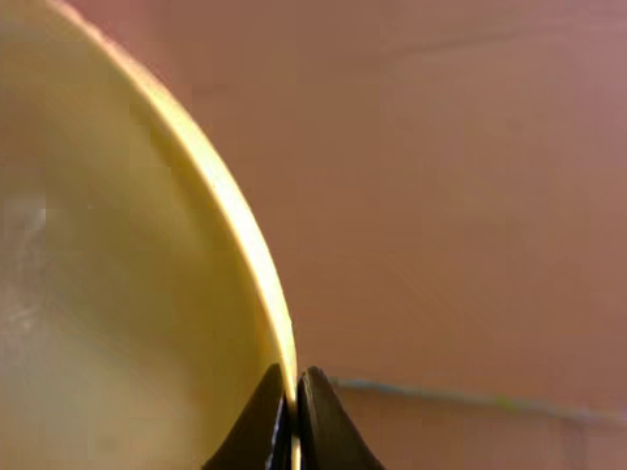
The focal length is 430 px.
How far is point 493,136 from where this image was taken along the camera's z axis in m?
0.475

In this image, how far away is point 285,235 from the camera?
2.103 feet

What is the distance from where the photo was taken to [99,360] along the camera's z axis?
0.124m

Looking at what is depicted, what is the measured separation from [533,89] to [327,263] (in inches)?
12.89

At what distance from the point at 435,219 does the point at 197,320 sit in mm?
465

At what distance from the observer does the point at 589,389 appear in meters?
0.503

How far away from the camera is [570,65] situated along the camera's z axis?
409 millimetres

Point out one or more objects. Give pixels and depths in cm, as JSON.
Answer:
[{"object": "smooth pale-yellow plate", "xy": [76, 263], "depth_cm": 12.1}]

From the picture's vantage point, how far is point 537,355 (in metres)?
0.523

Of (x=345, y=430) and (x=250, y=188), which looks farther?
(x=250, y=188)

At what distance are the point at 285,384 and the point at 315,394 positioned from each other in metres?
0.010

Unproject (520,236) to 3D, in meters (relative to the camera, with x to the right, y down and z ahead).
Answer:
(0.241, 0.002, 0.506)

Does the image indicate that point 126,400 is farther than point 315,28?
No

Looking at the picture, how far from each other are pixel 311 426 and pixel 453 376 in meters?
0.549

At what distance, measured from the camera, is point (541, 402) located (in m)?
0.526

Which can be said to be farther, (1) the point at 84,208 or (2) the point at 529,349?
(2) the point at 529,349

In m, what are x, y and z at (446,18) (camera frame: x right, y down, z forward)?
(0.123, -0.201, 0.398)

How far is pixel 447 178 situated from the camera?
1.719ft
